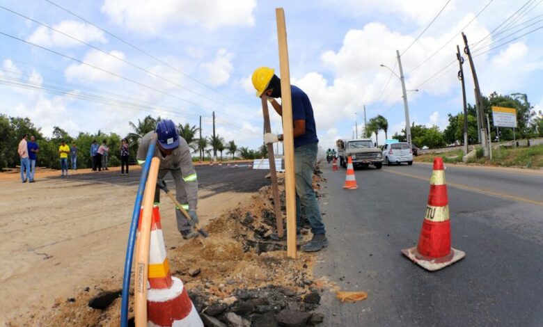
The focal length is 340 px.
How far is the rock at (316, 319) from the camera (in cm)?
222.9
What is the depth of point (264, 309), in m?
2.318
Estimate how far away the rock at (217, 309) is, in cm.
227.0
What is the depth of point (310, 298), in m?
2.486
